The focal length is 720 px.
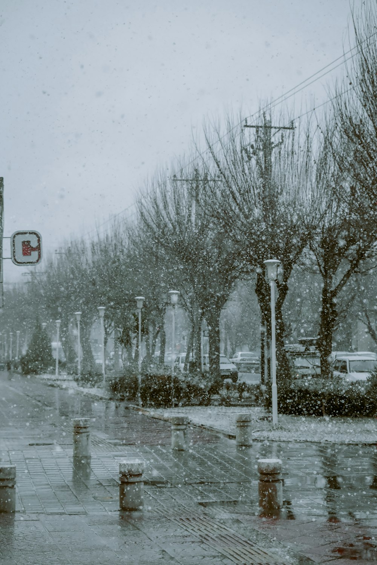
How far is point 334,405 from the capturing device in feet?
60.5

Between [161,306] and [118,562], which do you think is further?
[161,306]

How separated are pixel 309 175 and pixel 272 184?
1.13 m

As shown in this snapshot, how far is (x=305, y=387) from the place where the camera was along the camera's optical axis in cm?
1892

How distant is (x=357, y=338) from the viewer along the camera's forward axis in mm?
54031

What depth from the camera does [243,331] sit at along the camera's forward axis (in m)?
60.7

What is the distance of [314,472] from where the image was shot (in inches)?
448

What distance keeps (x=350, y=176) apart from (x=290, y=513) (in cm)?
885

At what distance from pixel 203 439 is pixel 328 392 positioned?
447cm

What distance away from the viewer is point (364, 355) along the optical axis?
31656 millimetres

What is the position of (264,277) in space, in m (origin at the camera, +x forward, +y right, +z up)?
(22.55, 2.36, 0.17)

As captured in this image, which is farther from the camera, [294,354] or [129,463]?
[294,354]

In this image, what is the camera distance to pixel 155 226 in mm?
28547

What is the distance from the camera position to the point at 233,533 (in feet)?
24.5

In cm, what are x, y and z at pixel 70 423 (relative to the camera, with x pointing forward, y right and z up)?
(1947, -318, -379)

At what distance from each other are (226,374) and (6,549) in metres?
29.9

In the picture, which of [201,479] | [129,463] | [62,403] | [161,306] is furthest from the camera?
[161,306]

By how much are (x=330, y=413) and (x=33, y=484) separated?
33.2 ft

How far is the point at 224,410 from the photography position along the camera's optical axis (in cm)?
2230

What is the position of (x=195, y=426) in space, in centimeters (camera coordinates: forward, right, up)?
(1778, 17, -356)

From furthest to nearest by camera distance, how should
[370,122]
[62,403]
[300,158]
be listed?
[62,403], [300,158], [370,122]

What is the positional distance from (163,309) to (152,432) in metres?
21.2

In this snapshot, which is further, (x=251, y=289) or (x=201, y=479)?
(x=251, y=289)
